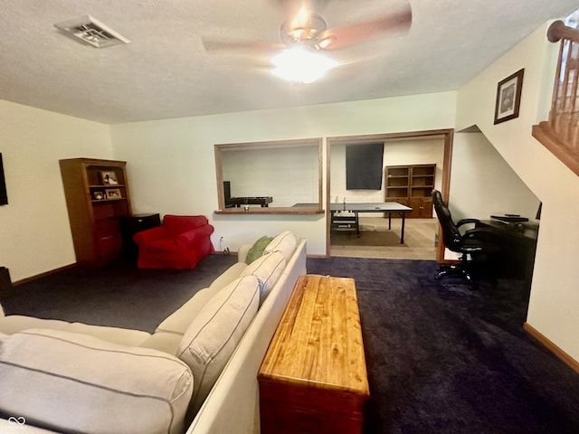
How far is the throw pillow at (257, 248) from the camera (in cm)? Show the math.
Endpoints: (268, 236), (246, 263)
Real size ~ 34.8 cm
Apparent size = sqrt((268 - 246)**2 + (263 - 236)**2) = 35 px
Focal length ~ 240 px
Distance from the camera = focal length * real size / apparent size = 240 * 34.8 / 35 = 238.6 cm
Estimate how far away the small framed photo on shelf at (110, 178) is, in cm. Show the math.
Endpoints: (101, 178), (117, 178)
Real size ~ 27.3 cm
Apparent size = 117 - 101 = 16 px
Distance from the camera = focal length * real size / apparent size = 240 * 27.3 / 16 = 409.5 cm
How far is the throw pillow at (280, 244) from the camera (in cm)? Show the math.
Endpoints: (263, 254), (295, 236)
Real size ~ 31.1 cm
Apparent size = sqrt((295 - 263)**2 + (254 - 236)**2) = 37 px
Distance from the camera = focal length * real size / apparent size = 240 * 31.1 / 37 = 201.7 cm
